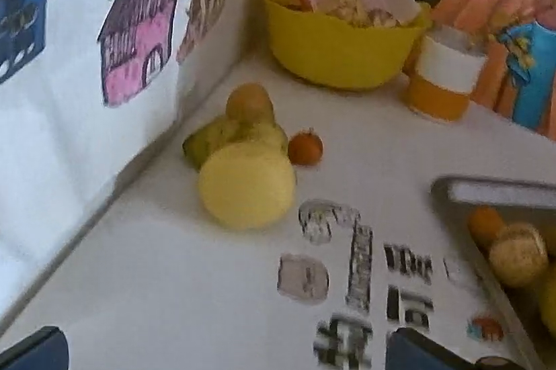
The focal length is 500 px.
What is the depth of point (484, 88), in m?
0.84
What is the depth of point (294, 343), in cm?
25.7
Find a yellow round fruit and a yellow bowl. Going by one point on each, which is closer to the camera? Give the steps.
Yellow round fruit: at (247, 182), depth ≈ 29.8 cm
Yellow bowl: at (329, 52), depth ≈ 50.4 cm
Comparison: 29.8 < 50.4
Closer to the camera: yellow round fruit
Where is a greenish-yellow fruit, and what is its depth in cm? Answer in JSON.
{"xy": [221, 131], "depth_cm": 34.5}
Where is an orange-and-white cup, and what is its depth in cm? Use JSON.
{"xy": [449, 67], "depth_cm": 50.8}
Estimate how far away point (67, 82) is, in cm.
21.9
